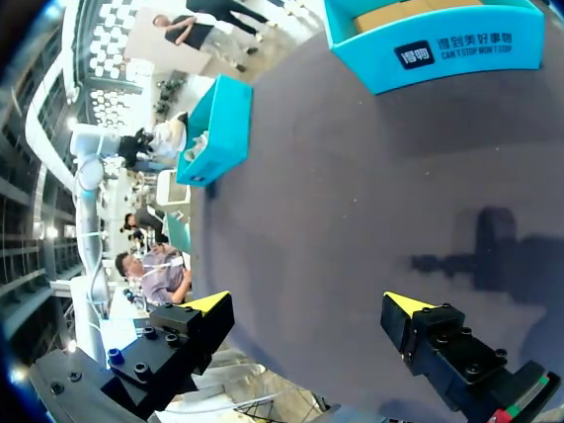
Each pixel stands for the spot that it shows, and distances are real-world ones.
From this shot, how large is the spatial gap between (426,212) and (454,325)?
246 mm

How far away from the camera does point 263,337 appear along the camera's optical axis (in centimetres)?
51.6

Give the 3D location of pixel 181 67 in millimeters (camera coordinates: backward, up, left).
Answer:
(-4523, 4213, 3121)

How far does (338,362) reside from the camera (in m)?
0.33

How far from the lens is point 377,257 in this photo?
303 mm

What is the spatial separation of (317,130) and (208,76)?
5.14 m

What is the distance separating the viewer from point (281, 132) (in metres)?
0.51

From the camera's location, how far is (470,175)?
19.7cm

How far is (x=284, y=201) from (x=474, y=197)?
382 millimetres

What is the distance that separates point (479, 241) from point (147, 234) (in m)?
5.49

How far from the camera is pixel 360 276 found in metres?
0.32

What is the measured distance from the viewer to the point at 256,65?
239.5 centimetres

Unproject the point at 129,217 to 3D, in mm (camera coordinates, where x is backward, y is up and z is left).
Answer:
(-3349, -87, 3070)

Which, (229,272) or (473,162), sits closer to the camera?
(473,162)

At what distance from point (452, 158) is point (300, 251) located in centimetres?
33.8

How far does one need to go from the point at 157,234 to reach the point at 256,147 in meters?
4.19

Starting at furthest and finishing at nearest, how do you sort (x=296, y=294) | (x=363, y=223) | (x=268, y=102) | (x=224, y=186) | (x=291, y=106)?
(x=224, y=186), (x=268, y=102), (x=291, y=106), (x=296, y=294), (x=363, y=223)

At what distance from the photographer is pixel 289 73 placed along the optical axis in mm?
517

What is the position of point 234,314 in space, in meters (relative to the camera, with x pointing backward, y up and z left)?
(-0.633, -0.346, 0.170)

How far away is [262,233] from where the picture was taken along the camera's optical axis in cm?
53.4

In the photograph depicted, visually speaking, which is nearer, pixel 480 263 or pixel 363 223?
pixel 480 263

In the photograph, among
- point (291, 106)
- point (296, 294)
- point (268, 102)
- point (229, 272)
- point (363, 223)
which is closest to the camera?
point (363, 223)

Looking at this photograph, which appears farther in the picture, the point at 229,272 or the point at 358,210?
the point at 229,272
